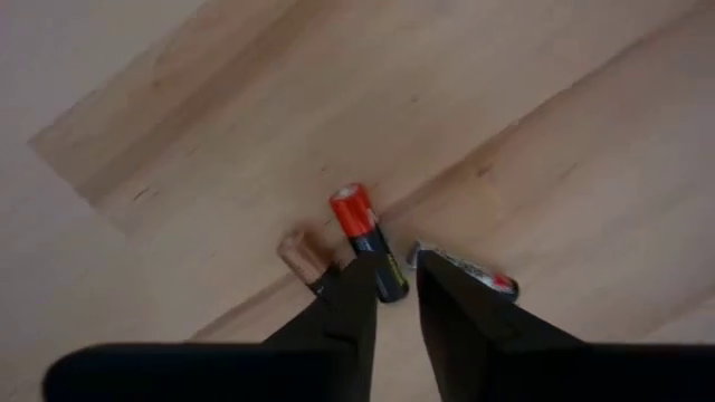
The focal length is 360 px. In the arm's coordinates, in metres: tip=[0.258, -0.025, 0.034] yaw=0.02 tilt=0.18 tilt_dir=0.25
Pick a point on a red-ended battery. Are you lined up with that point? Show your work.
Red-ended battery: at (351, 204)
Going straight down, the gripper lands at: (376, 235)
Gap right in the picture: about -0.009 m
Gap up in the picture: about 0.012 m
Picture right, in the arm's axes = (cos(yaw), sin(yaw)) = (cos(0.02), sin(0.02)) = (1.000, 0.020)
Picture up, in the arm's axes = (-sin(yaw), cos(yaw)) = (-0.020, 1.000)
Move = gap right * picture right + gap up * picture up = -0.009 * (1.000, 0.020) + 0.012 * (-0.020, 1.000) = (-0.009, 0.012) m
Target = tip + move = (0.258, -0.025) + (-0.009, 0.012) = (0.249, -0.013) m
Length of the move = sqrt((-0.009)^2 + 0.012^2) = 0.015 m
Lined up (within 0.02 m)? 0.015 < 0.02, so yes
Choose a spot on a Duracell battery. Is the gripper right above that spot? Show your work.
Duracell battery: at (306, 257)
Going straight down, the gripper lands at: (376, 235)
Gap right in the picture: about -0.025 m
Gap up in the picture: about -0.010 m
Picture right, in the arm's axes = (cos(yaw), sin(yaw)) = (cos(0.02), sin(0.02)) = (1.000, 0.020)
Picture up, in the arm's axes = (-sin(yaw), cos(yaw)) = (-0.020, 1.000)
Move = gap right * picture right + gap up * picture up = -0.025 * (1.000, 0.020) + (-0.010) * (-0.020, 1.000) = (-0.025, -0.011) m
Target = tip + move = (0.258, -0.025) + (-0.025, -0.011) = (0.233, -0.036) m
Length of the move = sqrt((-0.025)^2 + (-0.011)^2) = 0.027 m
Lined up (within 0.02 m)? 0.027 >= 0.02, so no
